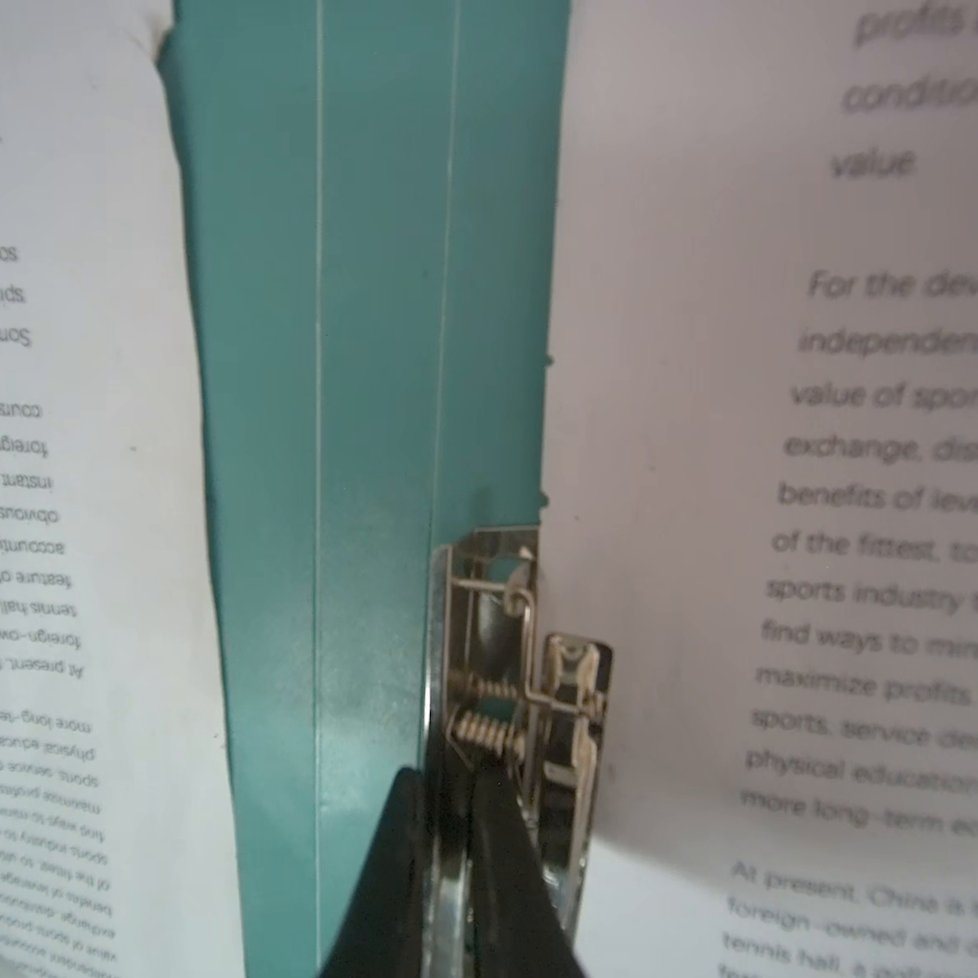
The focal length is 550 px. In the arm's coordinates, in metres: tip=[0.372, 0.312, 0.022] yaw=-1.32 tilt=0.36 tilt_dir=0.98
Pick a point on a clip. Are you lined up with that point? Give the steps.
Clip: at (524, 681)
Where the gripper would land: (436, 772)
Offset right in the picture ≈ 0.015 m
Offset up in the picture ≈ 0.022 m
Picture right, in the arm's axes = (cos(yaw), sin(yaw)) = (cos(-1.32), sin(-1.32)) = (0.248, -0.969)
Picture up, in the arm's axes = (-sin(yaw), cos(yaw)) = (0.969, 0.248)
Move = offset right × picture right + offset up × picture up = 0.015 × (0.248, -0.969) + 0.022 × (0.969, 0.248) = (0.025, -0.009) m
Goal = tip + move = (0.372, 0.312) + (0.025, -0.009) = (0.397, 0.303) m
Length of the move = √(0.025² + (-0.009)²) = 0.027 m
Lined up (within 0.02 m)? 0.027 ≥ 0.02, so no
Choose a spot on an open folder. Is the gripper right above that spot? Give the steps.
Open folder: at (369, 341)
Where the gripper would land: (436, 772)
Offset right in the picture ≈ -0.011 m
Offset up in the picture ≈ 0.071 m
Picture right, in the arm's axes = (cos(yaw), sin(yaw)) = (cos(-1.32), sin(-1.32)) = (0.248, -0.969)
Picture up, in the arm's axes = (-sin(yaw), cos(yaw)) = (0.969, 0.248)
Move = offset right × picture right + offset up × picture up = -0.011 × (0.248, -0.969) + 0.071 × (0.969, 0.248) = (0.066, 0.028) m
Goal = tip + move = (0.372, 0.312) + (0.066, 0.028) = (0.438, 0.340) m
Length of the move = √(0.066² + 0.028²) = 0.072 m
Lined up (within 0.02 m)? 0.072 ≥ 0.02, so no
